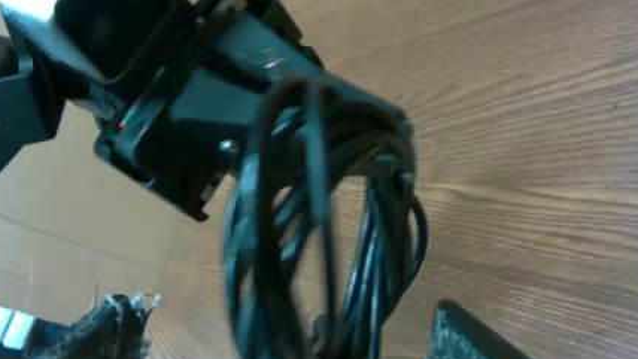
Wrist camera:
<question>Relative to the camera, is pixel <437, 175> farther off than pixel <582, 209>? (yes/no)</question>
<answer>Yes</answer>
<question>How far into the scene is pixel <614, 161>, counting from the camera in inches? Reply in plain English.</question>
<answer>The depth is 15.2 in.</answer>
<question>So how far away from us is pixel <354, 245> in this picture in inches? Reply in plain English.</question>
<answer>About 22.9 in.</answer>
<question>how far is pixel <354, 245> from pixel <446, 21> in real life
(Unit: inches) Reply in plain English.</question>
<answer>About 11.9 in.</answer>
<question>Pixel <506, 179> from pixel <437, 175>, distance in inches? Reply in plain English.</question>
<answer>Approximately 3.2 in.</answer>
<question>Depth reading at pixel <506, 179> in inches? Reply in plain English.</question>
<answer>Roughly 17.9 in from the viewpoint.</answer>
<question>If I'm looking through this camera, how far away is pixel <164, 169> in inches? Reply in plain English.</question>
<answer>Close to 7.6 in.</answer>
